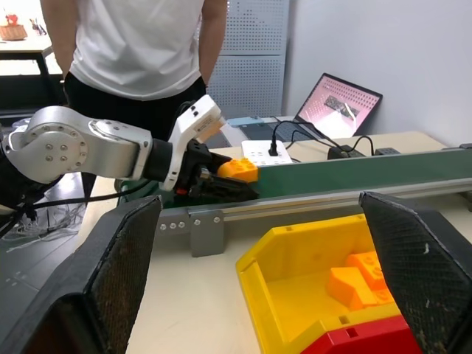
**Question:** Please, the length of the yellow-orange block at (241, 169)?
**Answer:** approximately 4.7 centimeters

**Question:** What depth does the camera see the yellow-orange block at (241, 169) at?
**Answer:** approximately 35.7 centimeters

